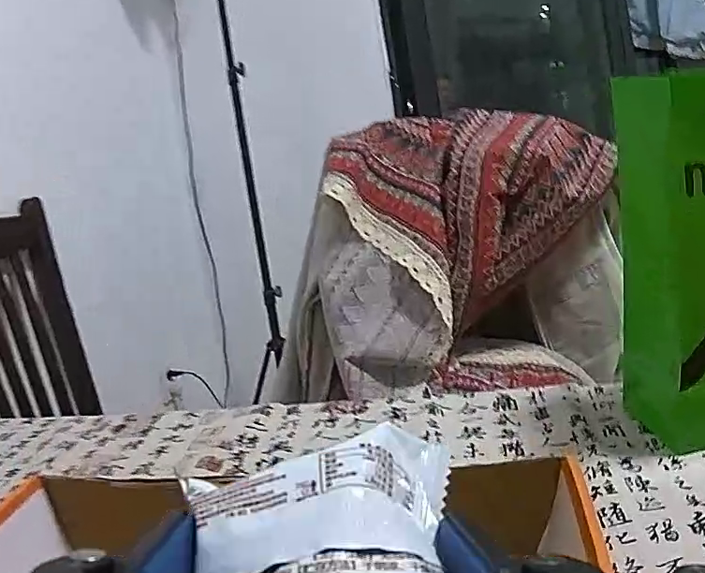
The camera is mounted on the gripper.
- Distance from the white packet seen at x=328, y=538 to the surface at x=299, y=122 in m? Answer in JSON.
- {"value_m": 1.717}
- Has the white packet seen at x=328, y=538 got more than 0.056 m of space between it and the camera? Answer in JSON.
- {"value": true}
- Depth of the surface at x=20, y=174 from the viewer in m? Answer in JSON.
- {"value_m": 1.183}
